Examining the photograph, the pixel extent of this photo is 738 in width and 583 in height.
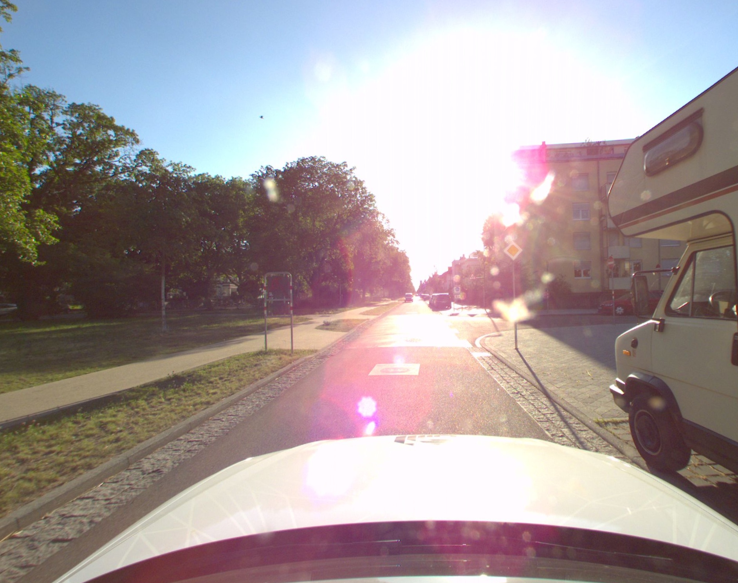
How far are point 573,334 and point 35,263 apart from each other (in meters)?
27.8

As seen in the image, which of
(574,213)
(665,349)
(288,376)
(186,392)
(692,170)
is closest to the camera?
(692,170)

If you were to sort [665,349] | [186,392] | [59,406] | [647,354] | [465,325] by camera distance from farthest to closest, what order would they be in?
1. [465,325]
2. [186,392]
3. [59,406]
4. [647,354]
5. [665,349]

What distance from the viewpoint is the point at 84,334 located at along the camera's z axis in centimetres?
1542

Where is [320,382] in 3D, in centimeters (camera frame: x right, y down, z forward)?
(-85, 166, 723)

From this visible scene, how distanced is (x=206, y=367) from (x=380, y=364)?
12.3 ft

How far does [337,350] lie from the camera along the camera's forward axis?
11.5 meters

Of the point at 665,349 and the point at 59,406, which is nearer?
the point at 665,349

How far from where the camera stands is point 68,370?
27.9ft

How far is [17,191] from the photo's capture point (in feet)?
70.3

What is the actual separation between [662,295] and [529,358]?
6.10 m

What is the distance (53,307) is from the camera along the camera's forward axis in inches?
1074

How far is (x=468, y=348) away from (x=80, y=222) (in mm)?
46168

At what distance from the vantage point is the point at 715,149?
2.04 metres

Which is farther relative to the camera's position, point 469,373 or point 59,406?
point 469,373

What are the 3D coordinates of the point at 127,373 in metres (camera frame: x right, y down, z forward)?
(-4.65, 1.60, 8.23)

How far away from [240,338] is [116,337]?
3.73m

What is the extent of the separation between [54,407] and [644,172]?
762 cm

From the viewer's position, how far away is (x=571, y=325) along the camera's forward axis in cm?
1630

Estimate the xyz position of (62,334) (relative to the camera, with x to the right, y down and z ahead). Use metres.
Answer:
(-11.68, 1.65, 16.56)

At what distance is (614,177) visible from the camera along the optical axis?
3139mm

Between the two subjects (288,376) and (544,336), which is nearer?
(288,376)

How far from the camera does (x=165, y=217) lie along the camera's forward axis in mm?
13699
